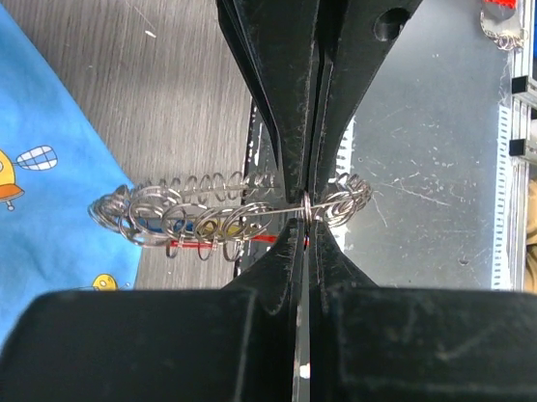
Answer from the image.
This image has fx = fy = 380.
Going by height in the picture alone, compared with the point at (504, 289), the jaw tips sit higher.
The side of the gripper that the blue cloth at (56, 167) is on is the left.
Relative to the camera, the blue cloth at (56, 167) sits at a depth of 0.253 metres.
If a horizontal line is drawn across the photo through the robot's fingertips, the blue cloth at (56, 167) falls above it.
